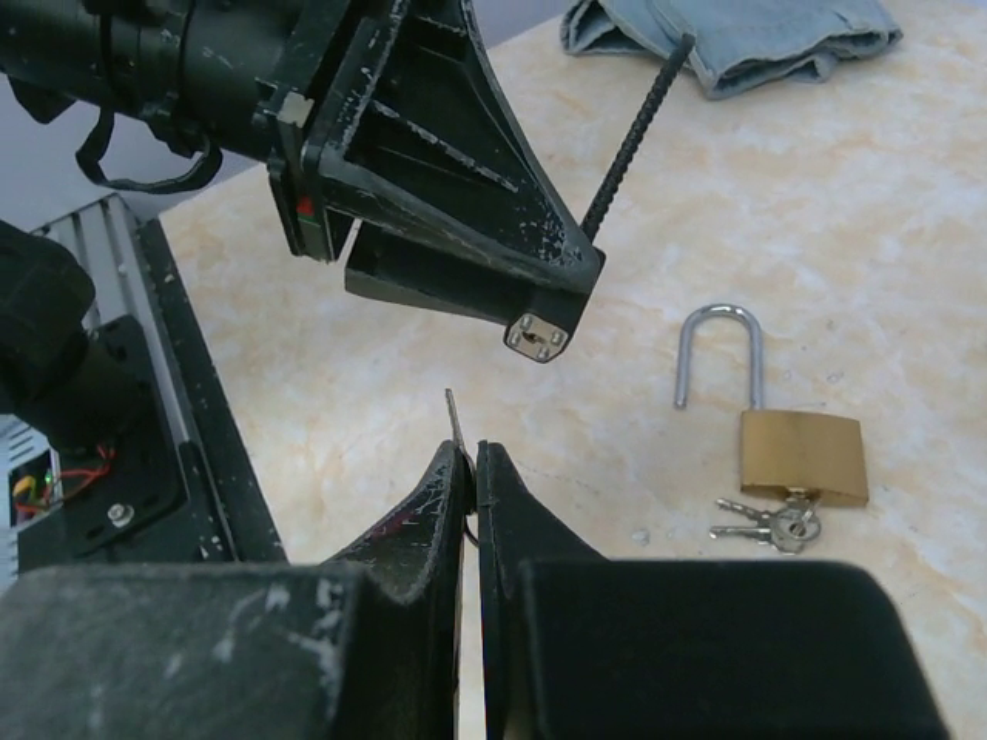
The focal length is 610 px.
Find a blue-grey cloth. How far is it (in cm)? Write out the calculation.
Location: (751, 42)
Edge pixels: (565, 49), (885, 49)
Size in pixels = 885 - 565 = 320 px
Actual size ≈ 27.6 cm
Distance from the camera = focal length · actual size / size in pixels = 610 · 27.6 / 320 = 52.6 cm
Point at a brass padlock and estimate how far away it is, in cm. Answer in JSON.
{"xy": [796, 454], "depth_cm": 29.7}
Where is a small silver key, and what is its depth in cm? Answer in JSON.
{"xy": [790, 528], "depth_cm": 28.4}
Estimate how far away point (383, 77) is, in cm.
16.2
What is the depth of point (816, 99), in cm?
48.6
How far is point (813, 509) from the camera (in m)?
0.288
